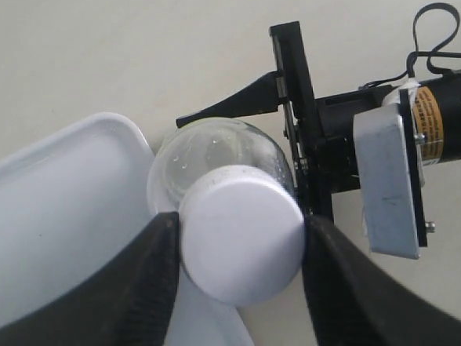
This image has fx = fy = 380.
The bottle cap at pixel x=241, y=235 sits 4 inches from the camera.
